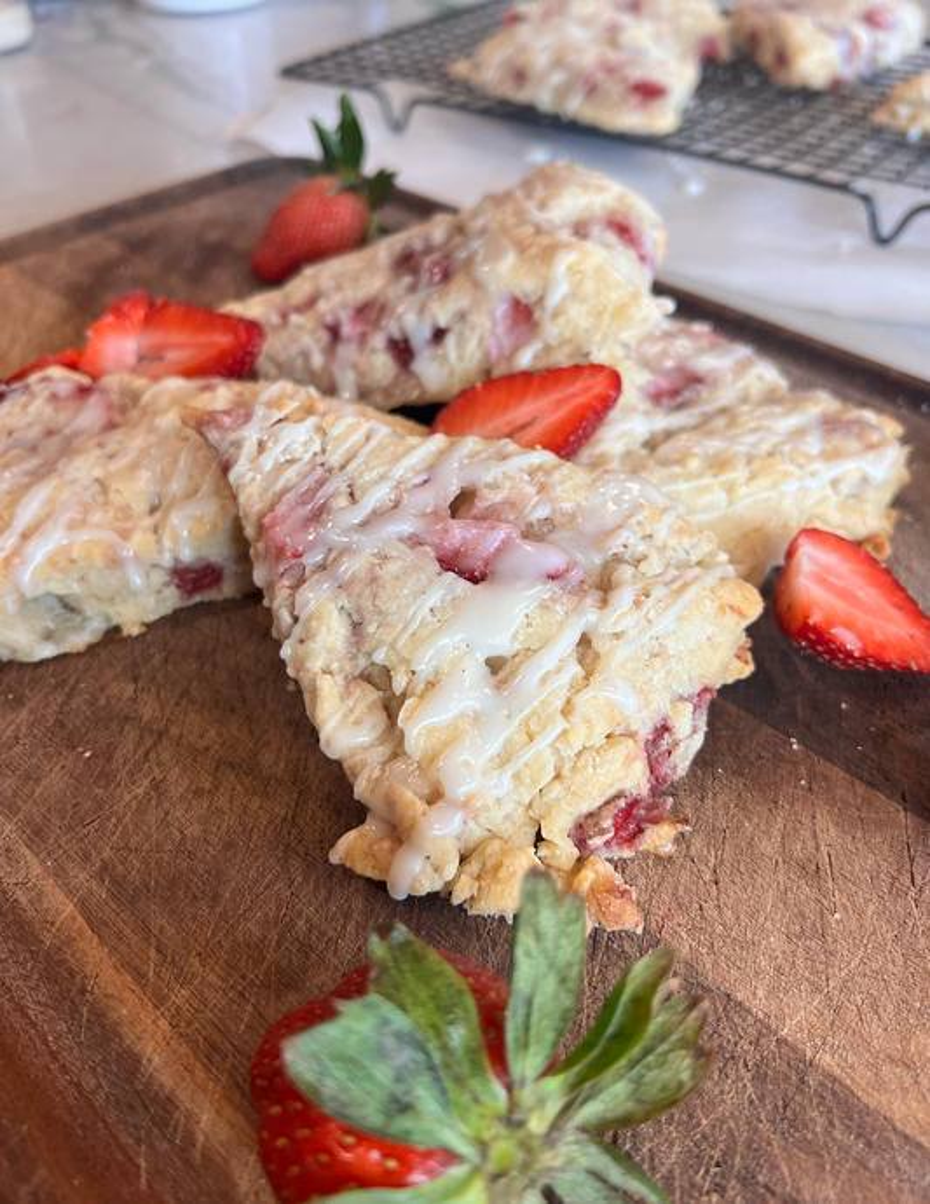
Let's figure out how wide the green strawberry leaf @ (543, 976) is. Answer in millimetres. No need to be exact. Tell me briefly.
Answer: 9 mm, roughly.
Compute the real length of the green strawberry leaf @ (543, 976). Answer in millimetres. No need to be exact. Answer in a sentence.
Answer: It measures roughly 27 mm.
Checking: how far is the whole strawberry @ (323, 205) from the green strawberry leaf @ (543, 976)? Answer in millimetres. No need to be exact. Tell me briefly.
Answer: Estimated: 254 mm.
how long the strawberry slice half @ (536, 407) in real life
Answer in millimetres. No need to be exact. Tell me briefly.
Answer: around 37 mm
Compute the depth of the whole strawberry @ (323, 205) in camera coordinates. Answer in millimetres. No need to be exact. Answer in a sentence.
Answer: The whole strawberry @ (323, 205) sits about 379 mm away.
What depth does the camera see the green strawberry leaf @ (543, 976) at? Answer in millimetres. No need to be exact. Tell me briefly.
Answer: Depth: 184 mm.
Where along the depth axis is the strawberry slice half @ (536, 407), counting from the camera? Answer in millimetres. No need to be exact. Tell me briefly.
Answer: 280 mm from the camera.
